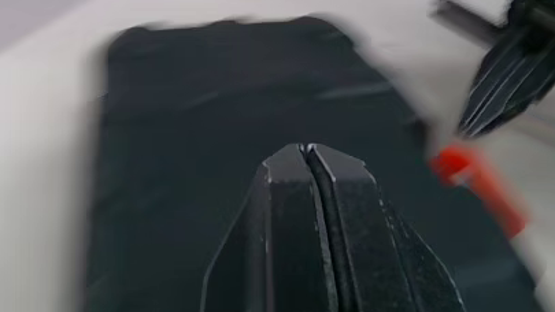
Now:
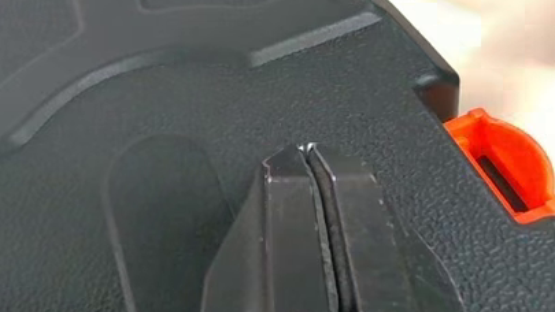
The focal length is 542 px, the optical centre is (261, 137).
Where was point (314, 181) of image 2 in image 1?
on the gripper
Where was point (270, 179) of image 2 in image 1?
on the gripper
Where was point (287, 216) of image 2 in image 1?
on the gripper
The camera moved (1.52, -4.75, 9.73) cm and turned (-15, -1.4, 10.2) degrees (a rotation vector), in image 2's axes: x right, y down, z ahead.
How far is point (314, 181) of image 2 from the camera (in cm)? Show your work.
Match in image 1: it moves with the camera, so can't triangulate
Depth ≈ 7.9 cm
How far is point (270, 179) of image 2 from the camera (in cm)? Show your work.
Match in image 1: it moves with the camera, so can't triangulate
Depth ≈ 7.6 cm
